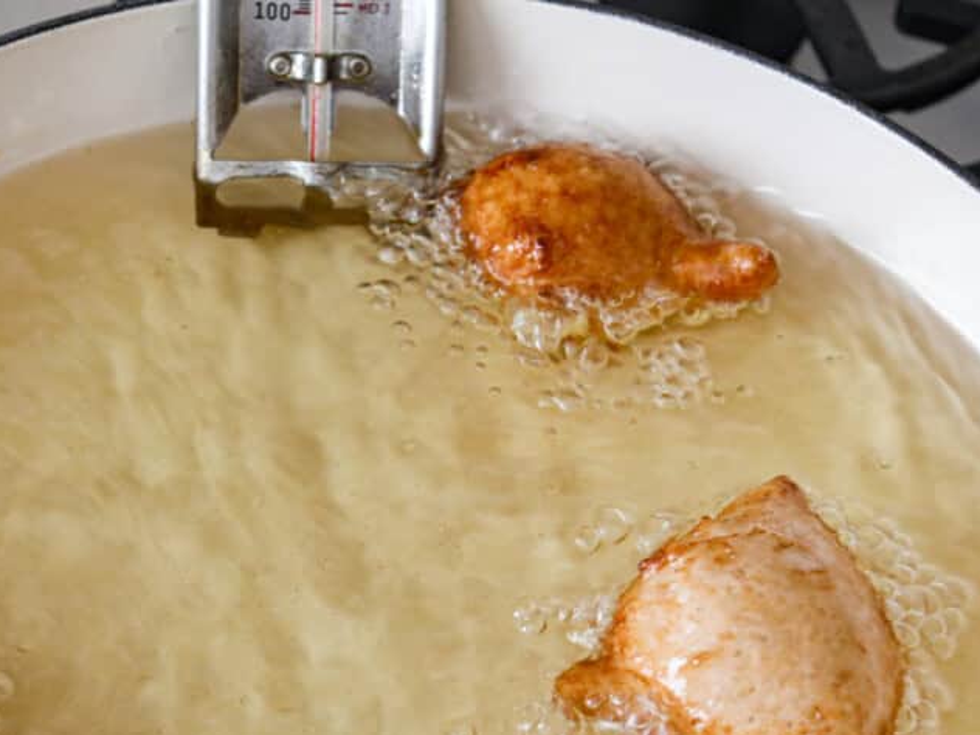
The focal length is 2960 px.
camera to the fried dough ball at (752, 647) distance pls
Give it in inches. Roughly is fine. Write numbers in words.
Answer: twenty-one inches
